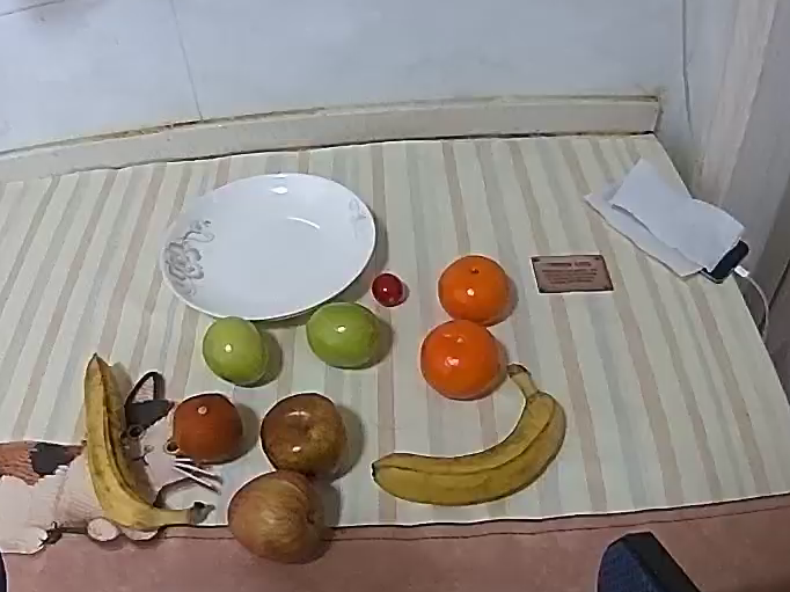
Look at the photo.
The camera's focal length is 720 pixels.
For the white plate near column 270, row 243 to get to the banana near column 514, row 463, it must be dragged across the image to the right.
the on-screen vertical direction for getting the banana to the apple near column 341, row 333 is up
Moving the apple over to the banana requires a horizontal shift in the frame to the right.
Vertical direction in the photo, the white plate near column 270, row 243 to the banana: down.
